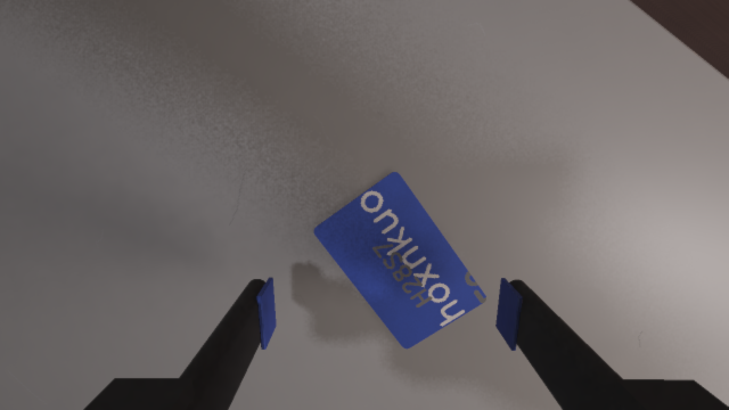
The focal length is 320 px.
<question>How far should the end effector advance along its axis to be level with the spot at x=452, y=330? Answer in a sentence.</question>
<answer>Moving straight along its axis, the tool tip reaches the level of the spot at x=452, y=330 after 27 millimetres.</answer>
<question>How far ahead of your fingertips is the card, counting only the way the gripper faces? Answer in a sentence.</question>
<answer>Measured along the approach axis, the fingertips are short of the card by 29 millimetres.</answer>
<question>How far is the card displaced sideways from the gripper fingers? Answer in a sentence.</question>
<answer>In the left-right direction, the card is displaced from the claw by 9 millimetres right.</answer>
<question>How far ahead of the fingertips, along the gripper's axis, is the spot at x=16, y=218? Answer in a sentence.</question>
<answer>The forward offset of the spot at x=16, y=218 from the gripper's fingertips along the approach axis is 37 millimetres.</answer>
